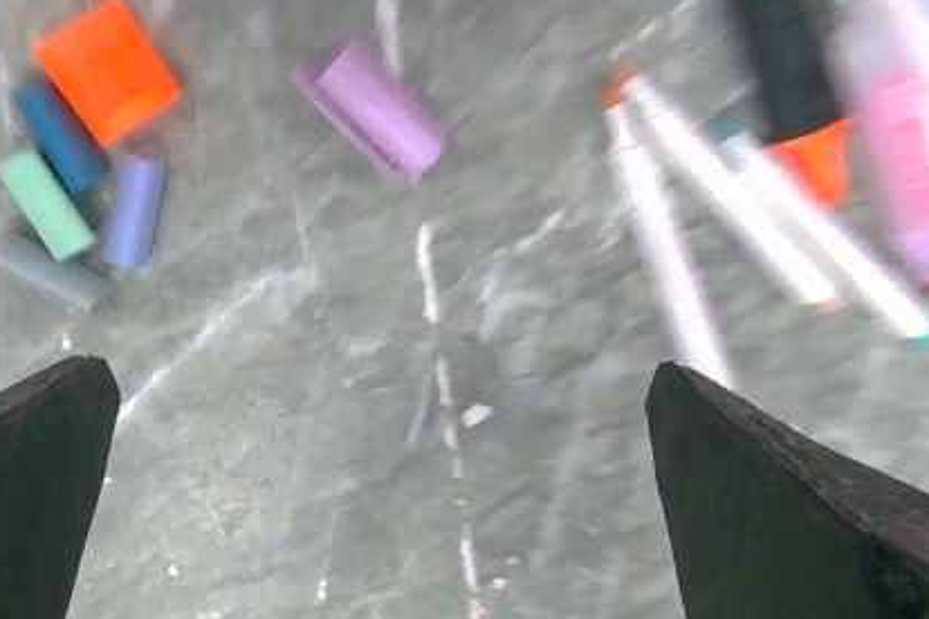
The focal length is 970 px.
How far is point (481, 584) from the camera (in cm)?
32.0
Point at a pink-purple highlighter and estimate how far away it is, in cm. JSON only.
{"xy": [887, 93], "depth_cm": 30.8}
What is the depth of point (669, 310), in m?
0.31
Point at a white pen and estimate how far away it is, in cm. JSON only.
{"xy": [734, 200], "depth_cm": 30.9}
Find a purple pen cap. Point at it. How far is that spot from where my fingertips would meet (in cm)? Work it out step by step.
Where the fingertips would meet: pixel (379, 382), depth ≈ 14.9 cm
Purple pen cap: pixel (378, 115), depth ≈ 26.9 cm
Ahead = object depth − fingertip depth = 26.9 − 14.9 = 12.0 cm
Right of the fingertips ≈ -0.5 cm
Down from the fingertips ≈ -6.0 cm
Distance = √(ahead² + right² + down²) = √(12.0² + (-0.5)² + (-6.0)²) = 13.4 cm
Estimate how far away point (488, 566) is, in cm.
32.0
